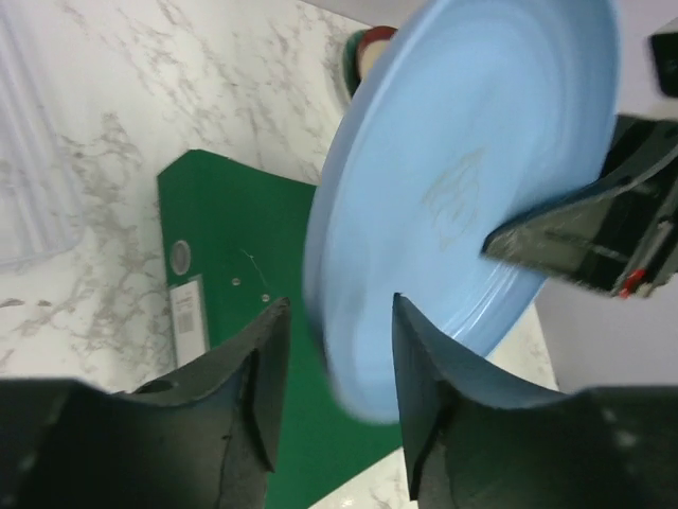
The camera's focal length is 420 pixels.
camera to the red plate at (362,47) distance pls
1) 125.8 centimeters 2) 28.3 centimeters 3) 13.4 centimeters 4) 59.7 centimeters
4
For this image, determine the depth of the spot at (658,216).
1) 22.2 centimeters 2) 34.6 centimeters 3) 14.2 centimeters
1
Is the spot at (66,84) less than 20 centimeters from the camera?
1) No 2) Yes
1
What's the camera-distance offset of the spot at (213,81) beyond the spot at (473,110)?
1) 16.4 centimeters 2) 29.7 centimeters
2
Which would the camera see as farther away: the spot at (483,329) or the spot at (374,21)?
1) the spot at (483,329) 2) the spot at (374,21)
2
Estimate depth: the spot at (126,303).
1) 36.2 centimeters 2) 18.6 centimeters
1
